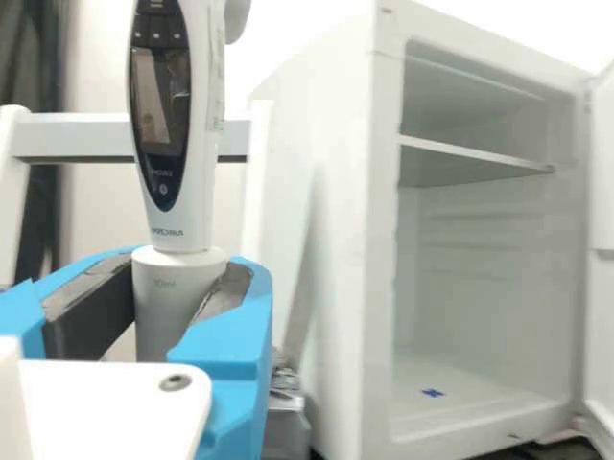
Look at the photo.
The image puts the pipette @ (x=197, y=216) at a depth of 12 cm.
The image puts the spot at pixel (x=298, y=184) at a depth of 49 cm.
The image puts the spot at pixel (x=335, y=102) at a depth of 41 cm.
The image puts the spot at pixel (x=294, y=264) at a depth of 49 cm.
